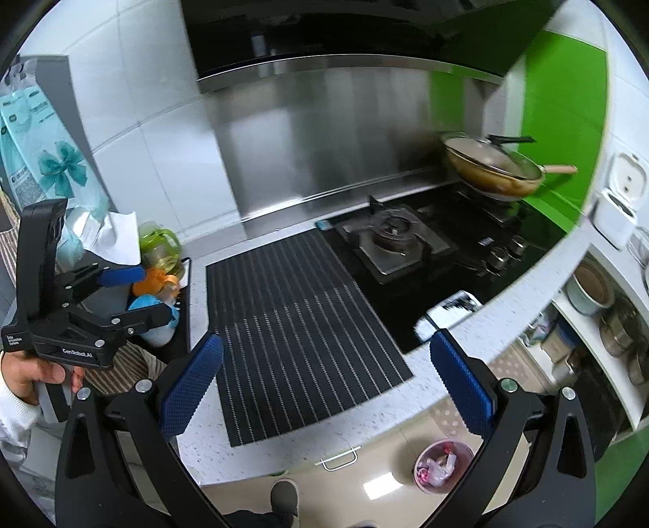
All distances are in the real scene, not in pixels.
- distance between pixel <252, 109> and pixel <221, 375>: 0.530 meters
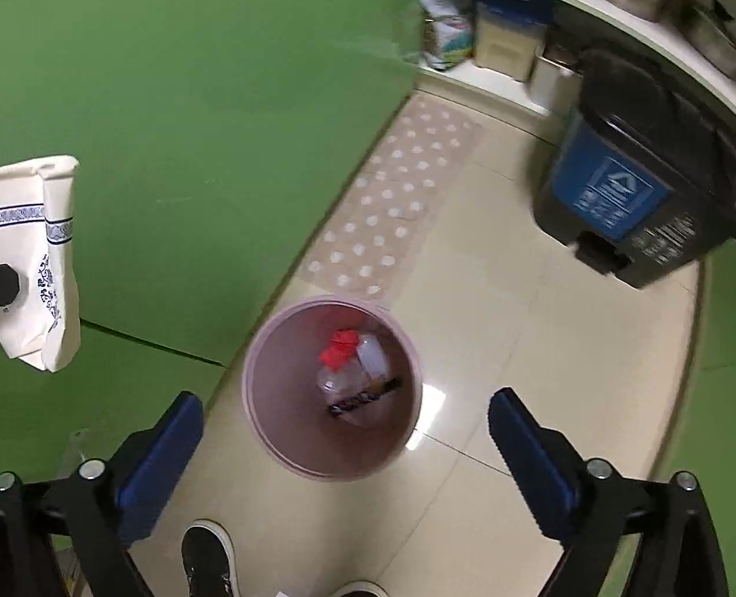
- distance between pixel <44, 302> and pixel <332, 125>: 0.540 meters
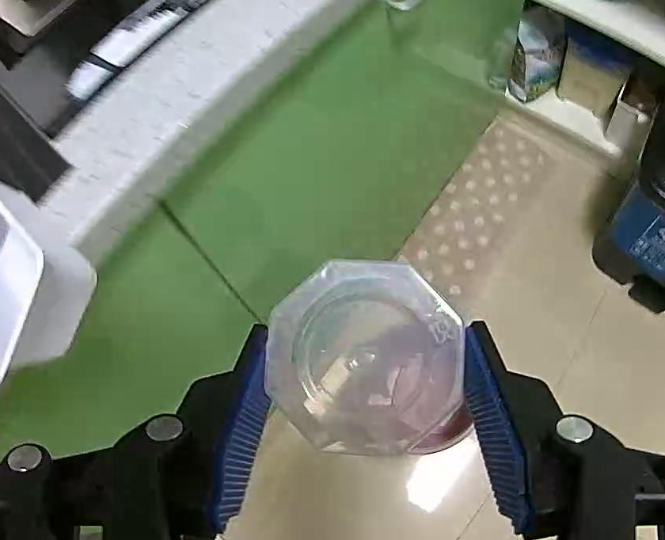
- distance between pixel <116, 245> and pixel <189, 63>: 0.148 meters
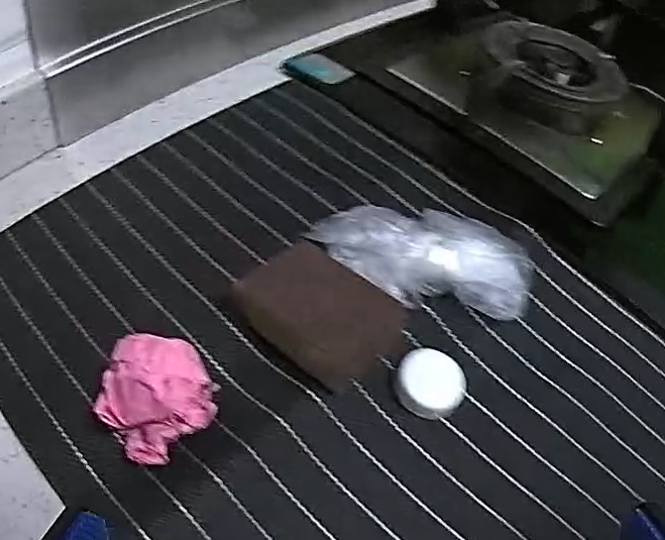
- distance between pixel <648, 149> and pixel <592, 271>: 0.148 meters
